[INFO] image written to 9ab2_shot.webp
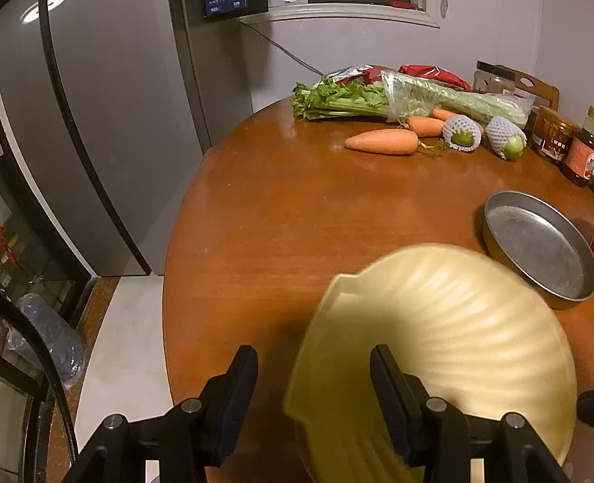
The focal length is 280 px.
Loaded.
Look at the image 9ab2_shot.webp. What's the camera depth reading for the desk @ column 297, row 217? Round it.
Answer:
Roughly 24 cm.
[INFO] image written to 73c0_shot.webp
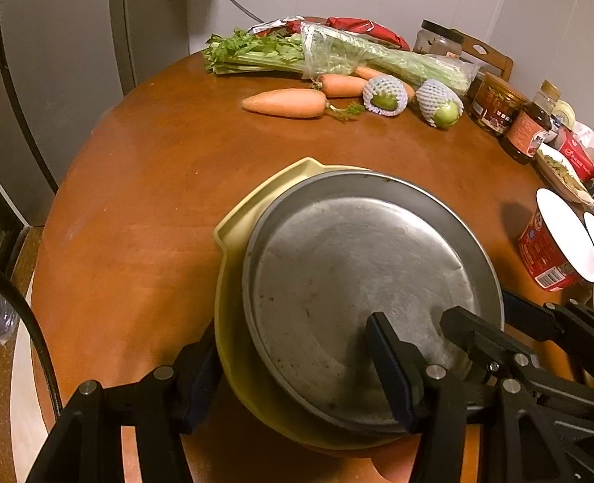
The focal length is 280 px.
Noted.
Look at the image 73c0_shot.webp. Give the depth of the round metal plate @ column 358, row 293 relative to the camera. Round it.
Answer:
13 cm or so.
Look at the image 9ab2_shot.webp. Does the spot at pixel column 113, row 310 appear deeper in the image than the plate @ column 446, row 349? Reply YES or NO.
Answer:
YES
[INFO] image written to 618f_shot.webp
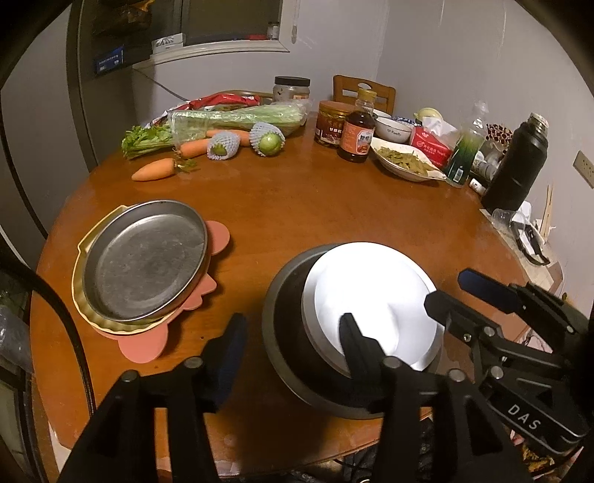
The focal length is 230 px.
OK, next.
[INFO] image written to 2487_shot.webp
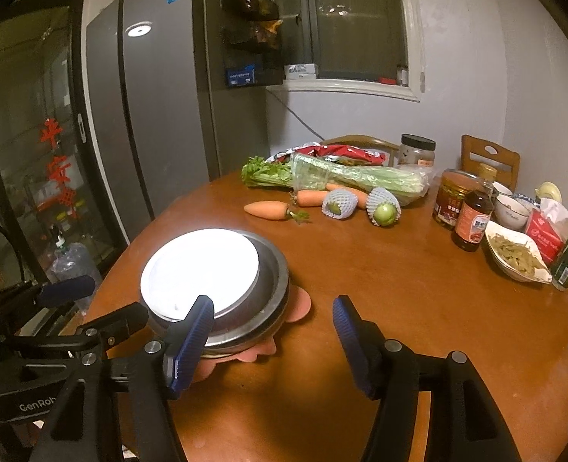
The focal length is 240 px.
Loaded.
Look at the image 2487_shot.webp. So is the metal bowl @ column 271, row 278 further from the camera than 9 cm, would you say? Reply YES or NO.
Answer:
YES
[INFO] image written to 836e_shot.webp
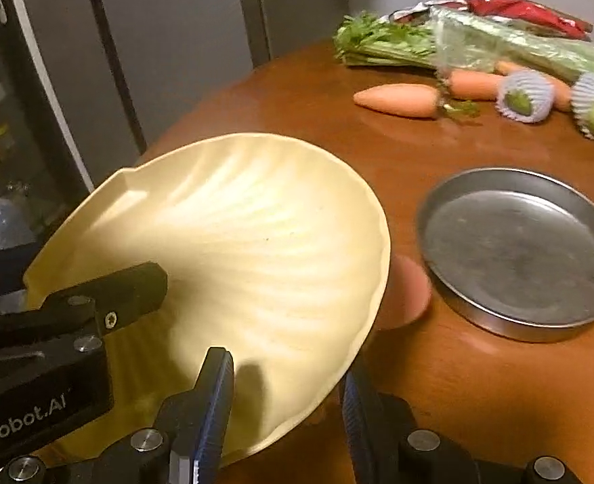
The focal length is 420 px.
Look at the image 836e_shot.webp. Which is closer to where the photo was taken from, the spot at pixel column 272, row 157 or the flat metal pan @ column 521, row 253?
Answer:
the spot at pixel column 272, row 157
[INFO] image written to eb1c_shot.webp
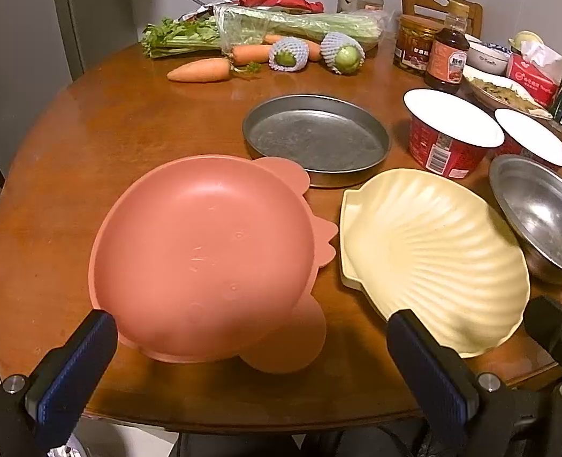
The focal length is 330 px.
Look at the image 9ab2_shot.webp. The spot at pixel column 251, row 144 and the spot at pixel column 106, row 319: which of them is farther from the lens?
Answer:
the spot at pixel column 106, row 319
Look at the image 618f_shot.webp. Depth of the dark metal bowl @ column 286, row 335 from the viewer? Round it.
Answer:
The dark metal bowl @ column 286, row 335 sits about 14 cm away.
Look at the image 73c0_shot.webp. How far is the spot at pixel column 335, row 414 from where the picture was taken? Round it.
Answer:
Close to 10 cm.
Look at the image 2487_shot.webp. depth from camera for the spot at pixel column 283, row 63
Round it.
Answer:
Maybe 120 cm.
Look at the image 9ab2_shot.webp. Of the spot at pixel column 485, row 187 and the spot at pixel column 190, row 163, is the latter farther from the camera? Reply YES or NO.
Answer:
YES
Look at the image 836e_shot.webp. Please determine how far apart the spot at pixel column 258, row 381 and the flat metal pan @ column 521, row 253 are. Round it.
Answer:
That's roughly 19 cm.
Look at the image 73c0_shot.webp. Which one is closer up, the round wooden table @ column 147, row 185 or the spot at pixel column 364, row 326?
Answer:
The spot at pixel column 364, row 326 is closest.
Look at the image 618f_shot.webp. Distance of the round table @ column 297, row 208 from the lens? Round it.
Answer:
Depth: 30 cm.
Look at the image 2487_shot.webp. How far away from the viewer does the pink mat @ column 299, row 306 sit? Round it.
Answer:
Its depth is about 23 cm.
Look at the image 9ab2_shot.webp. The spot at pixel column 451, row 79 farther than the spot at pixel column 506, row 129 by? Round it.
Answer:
It's 8 cm farther away.
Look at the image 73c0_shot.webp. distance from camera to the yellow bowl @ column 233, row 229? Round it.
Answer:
Roughly 12 cm from the viewpoint.
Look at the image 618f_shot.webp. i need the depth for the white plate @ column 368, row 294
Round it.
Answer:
Somewhere near 17 cm.
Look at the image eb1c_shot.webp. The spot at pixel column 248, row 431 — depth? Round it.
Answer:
Roughly 14 cm from the viewpoint.
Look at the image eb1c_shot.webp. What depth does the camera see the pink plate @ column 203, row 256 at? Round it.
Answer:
Looks like 20 cm.
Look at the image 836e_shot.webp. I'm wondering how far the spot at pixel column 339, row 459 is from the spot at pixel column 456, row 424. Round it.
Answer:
It's about 6 cm.
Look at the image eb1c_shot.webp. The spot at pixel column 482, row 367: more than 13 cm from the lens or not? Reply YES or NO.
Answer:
YES
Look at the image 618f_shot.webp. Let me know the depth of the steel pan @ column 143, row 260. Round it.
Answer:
Close to 19 cm.
